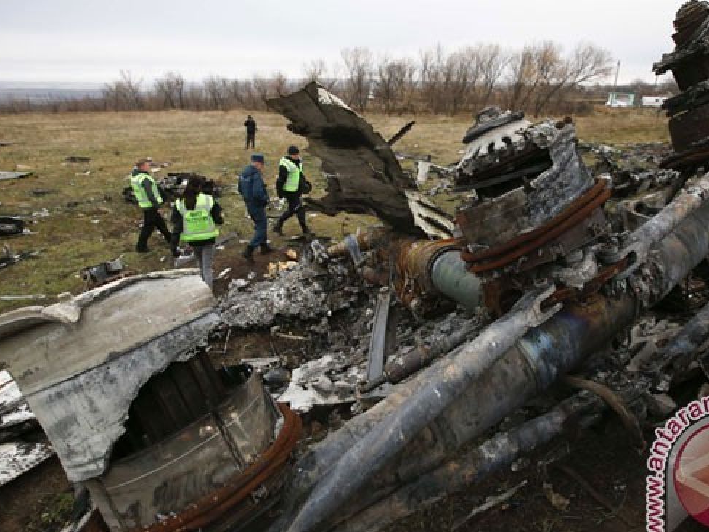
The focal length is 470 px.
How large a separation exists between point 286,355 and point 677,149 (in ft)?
12.3

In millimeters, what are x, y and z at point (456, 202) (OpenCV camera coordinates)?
(2093, -1288, 9498)

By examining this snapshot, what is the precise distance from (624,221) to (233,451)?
289 cm

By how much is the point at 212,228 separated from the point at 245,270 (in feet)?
4.41

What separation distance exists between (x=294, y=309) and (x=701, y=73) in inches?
161

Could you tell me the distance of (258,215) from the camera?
7.67 meters

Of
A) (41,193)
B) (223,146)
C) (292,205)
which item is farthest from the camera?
(223,146)

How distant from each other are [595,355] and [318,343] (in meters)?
3.15

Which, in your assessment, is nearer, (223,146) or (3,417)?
(3,417)

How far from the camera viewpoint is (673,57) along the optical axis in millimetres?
2804

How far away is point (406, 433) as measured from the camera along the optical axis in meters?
1.43

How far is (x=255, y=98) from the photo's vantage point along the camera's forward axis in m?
40.5

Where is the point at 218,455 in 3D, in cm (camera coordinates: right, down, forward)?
(-41, 57, 144)

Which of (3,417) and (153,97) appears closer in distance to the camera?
(3,417)

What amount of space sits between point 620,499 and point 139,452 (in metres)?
2.32

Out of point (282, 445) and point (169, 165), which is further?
point (169, 165)

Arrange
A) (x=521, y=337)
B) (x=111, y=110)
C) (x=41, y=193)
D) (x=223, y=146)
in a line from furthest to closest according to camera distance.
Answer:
(x=111, y=110) → (x=223, y=146) → (x=41, y=193) → (x=521, y=337)

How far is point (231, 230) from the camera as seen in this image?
9.25 metres

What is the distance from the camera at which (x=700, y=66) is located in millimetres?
2803

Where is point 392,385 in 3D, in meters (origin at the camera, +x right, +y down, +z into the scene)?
(0.27, 0.84, 3.28)

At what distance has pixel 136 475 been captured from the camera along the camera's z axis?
140 centimetres

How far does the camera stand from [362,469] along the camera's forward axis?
54.9 inches

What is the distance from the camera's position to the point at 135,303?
4.61 ft
